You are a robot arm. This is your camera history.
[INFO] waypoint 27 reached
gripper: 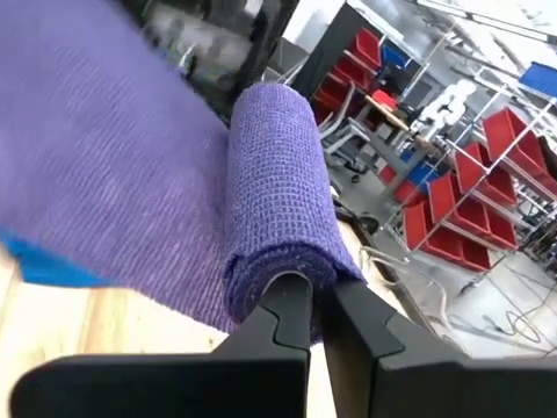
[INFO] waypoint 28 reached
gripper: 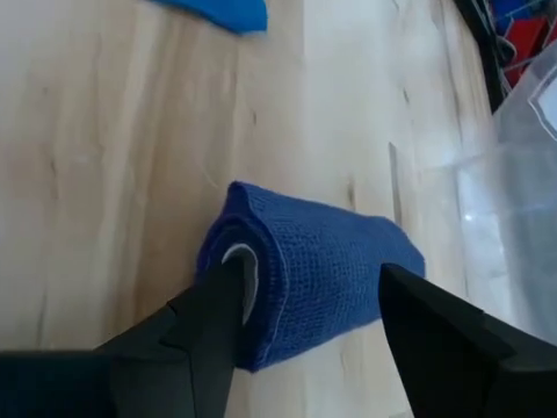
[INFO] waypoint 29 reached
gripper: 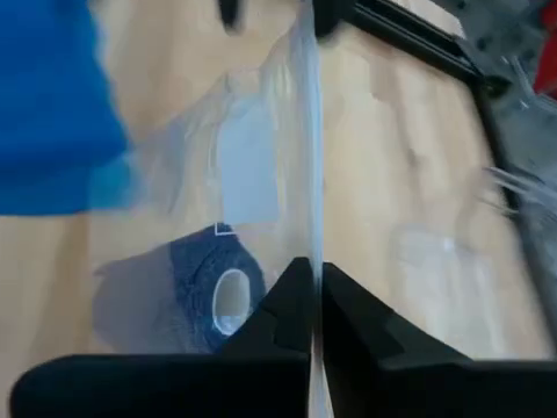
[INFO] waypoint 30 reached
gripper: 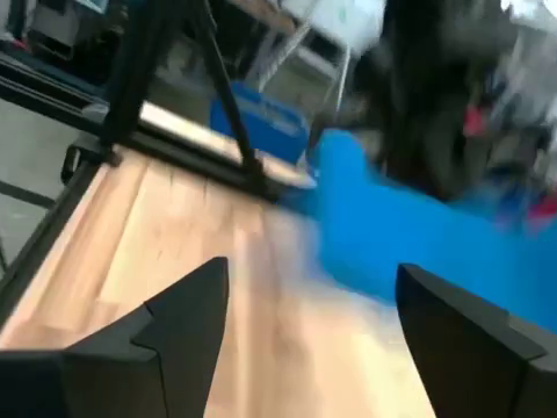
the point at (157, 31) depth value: 45 centimeters.
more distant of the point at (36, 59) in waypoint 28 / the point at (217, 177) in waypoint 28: The point at (217, 177) in waypoint 28.
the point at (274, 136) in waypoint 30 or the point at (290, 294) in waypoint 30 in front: The point at (290, 294) in waypoint 30.
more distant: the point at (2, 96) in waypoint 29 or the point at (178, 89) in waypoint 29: The point at (178, 89) in waypoint 29.
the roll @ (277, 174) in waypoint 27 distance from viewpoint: 11 centimeters.
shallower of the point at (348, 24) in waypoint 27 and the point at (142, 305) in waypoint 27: The point at (142, 305) in waypoint 27.
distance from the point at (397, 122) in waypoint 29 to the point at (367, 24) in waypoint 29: 15 centimeters.
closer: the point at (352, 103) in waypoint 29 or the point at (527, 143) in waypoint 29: The point at (352, 103) in waypoint 29.
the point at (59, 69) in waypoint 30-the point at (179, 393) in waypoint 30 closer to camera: The point at (179, 393) in waypoint 30.
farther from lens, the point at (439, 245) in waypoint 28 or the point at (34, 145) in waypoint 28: The point at (439, 245) in waypoint 28.
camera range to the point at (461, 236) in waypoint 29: 44 centimeters.
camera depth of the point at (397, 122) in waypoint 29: 47 centimeters.
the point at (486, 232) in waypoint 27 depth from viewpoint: 326 centimeters.
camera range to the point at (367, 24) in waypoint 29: 51 centimeters.
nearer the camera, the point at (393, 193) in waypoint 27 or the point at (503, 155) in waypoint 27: The point at (503, 155) in waypoint 27.
